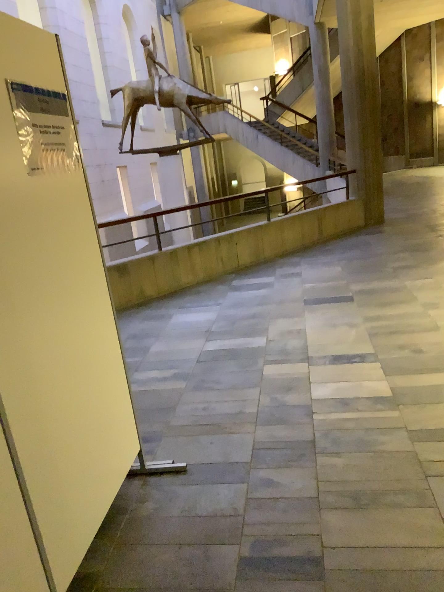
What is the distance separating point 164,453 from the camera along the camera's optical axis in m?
2.49

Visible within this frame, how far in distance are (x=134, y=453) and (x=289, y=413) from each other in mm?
895

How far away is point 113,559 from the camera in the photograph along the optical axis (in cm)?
185

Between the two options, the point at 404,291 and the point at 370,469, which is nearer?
the point at 370,469

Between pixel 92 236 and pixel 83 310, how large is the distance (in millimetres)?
343

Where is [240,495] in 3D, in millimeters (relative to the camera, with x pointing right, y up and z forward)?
(84, -886, 2125)

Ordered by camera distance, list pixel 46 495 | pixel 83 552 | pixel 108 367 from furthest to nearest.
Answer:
1. pixel 108 367
2. pixel 83 552
3. pixel 46 495

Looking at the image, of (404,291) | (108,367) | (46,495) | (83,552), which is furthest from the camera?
(404,291)

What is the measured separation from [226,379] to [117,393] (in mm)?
1208

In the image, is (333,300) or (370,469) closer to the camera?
(370,469)

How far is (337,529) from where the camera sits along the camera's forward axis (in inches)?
73.1

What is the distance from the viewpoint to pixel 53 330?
1.65m

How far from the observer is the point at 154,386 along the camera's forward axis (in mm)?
3301

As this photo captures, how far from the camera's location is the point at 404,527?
182 cm

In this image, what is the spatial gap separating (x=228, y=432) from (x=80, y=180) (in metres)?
1.49

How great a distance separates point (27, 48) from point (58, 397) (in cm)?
117

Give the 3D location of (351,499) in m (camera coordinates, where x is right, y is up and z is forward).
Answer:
(0.53, -0.85, 2.00)

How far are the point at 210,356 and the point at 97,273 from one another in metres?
1.74

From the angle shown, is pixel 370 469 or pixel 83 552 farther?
pixel 370 469

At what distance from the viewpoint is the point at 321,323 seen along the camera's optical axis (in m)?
3.95

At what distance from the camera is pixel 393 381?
2898 millimetres

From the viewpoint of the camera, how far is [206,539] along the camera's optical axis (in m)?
1.91

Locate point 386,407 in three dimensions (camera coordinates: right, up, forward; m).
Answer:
(0.88, -0.63, 2.63)
